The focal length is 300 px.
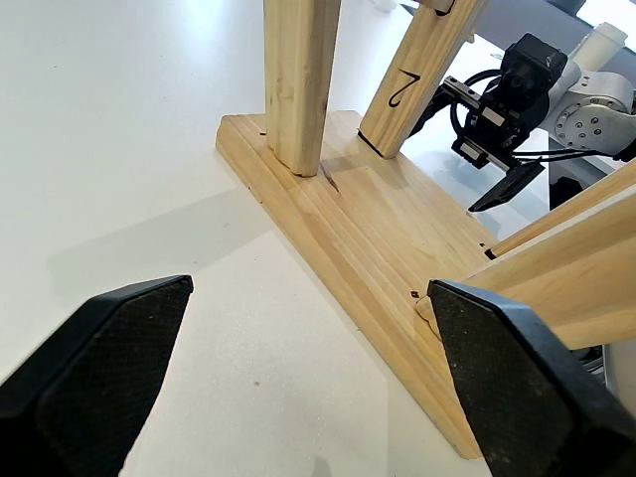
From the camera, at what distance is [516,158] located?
0.275 m

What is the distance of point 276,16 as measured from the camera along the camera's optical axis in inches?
5.88

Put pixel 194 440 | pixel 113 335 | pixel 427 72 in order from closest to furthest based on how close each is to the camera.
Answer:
1. pixel 113 335
2. pixel 194 440
3. pixel 427 72

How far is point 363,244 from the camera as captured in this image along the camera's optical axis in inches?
7.25

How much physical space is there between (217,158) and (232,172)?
0.016m

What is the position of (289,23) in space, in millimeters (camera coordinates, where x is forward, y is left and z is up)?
(145, 13, 114)

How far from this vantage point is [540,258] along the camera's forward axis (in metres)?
0.119

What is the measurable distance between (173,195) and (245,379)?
0.118 meters

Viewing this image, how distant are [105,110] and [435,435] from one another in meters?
0.282

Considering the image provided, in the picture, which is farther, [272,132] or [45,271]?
[272,132]

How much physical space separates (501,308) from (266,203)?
162mm

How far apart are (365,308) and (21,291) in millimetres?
156

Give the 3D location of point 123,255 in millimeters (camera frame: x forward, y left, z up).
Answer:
(149, 96, 2)

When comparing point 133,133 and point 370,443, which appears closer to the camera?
point 370,443

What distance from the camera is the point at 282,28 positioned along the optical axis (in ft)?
0.492

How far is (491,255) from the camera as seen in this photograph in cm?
22.3

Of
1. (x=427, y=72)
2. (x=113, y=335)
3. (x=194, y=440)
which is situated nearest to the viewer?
(x=113, y=335)

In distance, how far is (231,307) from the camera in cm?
15.4

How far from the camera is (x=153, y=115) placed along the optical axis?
0.715 ft

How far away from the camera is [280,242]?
192mm

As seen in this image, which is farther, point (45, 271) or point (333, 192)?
point (333, 192)

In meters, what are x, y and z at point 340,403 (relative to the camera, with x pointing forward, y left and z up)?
(0.146, -0.011, -0.069)

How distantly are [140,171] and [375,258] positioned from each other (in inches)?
5.98
